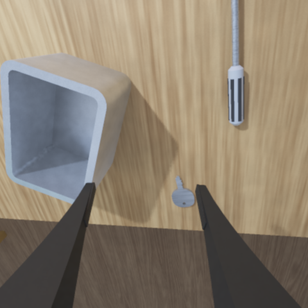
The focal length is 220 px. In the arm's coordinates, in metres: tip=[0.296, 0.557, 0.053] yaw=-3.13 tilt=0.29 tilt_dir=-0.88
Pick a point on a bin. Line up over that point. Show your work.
Bin: pixel (61, 122)
Where the gripper would land: (165, 125)
Error right in the picture: about -0.123 m
Error up in the picture: about -0.007 m
Picture right, in the arm's axes = (cos(yaw), sin(yaw)) = (cos(-3.13), sin(-3.13)) = (-1.000, -0.012)
Picture up, in the arm's axes = (-sin(yaw), cos(yaw)) = (0.012, -1.000)
Move = error right * picture right + error up * picture up = -0.123 * (-1.000, -0.012) + (-0.007) * (0.012, -1.000) = (0.123, 0.008) m
Goal = tip + move = (0.296, 0.557) + (0.123, 0.008) = (0.419, 0.565) m
Distance to move = sqrt(0.123^2 + 0.008^2) = 0.123 m
Lined up already (within 0.02 m)? 0.123 >= 0.02, so no
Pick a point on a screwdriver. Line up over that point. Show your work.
Screwdriver: pixel (235, 73)
Where the gripper would land: (165, 125)
Error right in the picture: about 0.060 m
Error up in the picture: about 0.057 m
Picture right, in the arm's axes = (cos(yaw), sin(yaw)) = (cos(-3.13), sin(-3.13)) = (-1.000, -0.012)
Picture up, in the arm's axes = (-sin(yaw), cos(yaw)) = (0.012, -1.000)
Move = error right * picture right + error up * picture up = 0.060 * (-1.000, -0.012) + 0.057 * (0.012, -1.000) = (-0.059, -0.058) m
Goal = tip + move = (0.296, 0.557) + (-0.059, -0.058) = (0.237, 0.499) m
Distance to move = sqrt((-0.059)^2 + (-0.058)^2) = 0.083 m
Lined up already (within 0.02 m)? 0.083 >= 0.02, so no
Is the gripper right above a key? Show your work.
Key: pixel (182, 195)
Where the gripper would land: (165, 125)
Error right in the picture: about 0.027 m
Error up in the picture: about -0.089 m
Picture right, in the arm's axes = (cos(yaw), sin(yaw)) = (cos(-3.13), sin(-3.13)) = (-1.000, -0.012)
Picture up, in the arm's axes = (-sin(yaw), cos(yaw)) = (0.012, -1.000)
Move = error right * picture right + error up * picture up = 0.027 * (-1.000, -0.012) + (-0.089) * (0.012, -1.000) = (-0.028, 0.089) m
Goal = tip + move = (0.296, 0.557) + (-0.028, 0.089) = (0.268, 0.646) m
Distance to move = sqrt((-0.028)^2 + 0.089^2) = 0.093 m
Lined up (within 0.02 m)? 0.093 >= 0.02, so no
